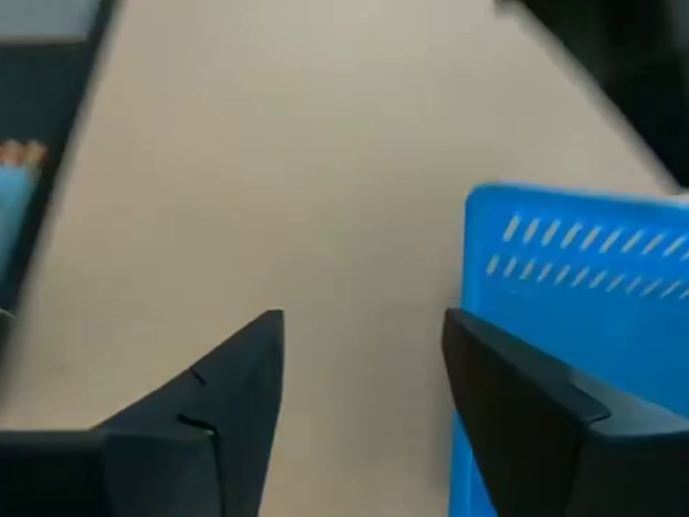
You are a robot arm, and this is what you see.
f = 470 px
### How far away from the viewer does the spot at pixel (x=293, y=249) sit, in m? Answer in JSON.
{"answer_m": 0.222}

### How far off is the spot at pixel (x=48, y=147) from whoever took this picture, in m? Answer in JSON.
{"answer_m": 0.251}

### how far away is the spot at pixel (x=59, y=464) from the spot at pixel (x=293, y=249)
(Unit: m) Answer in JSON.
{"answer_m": 0.190}

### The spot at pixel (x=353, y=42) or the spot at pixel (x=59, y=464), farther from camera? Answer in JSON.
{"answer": "spot at pixel (x=353, y=42)"}

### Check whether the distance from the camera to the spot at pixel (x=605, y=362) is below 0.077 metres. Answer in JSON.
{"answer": false}

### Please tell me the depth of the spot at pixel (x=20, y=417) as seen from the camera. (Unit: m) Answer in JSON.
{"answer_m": 0.190}

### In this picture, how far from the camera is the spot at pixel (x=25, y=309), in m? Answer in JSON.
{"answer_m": 0.212}

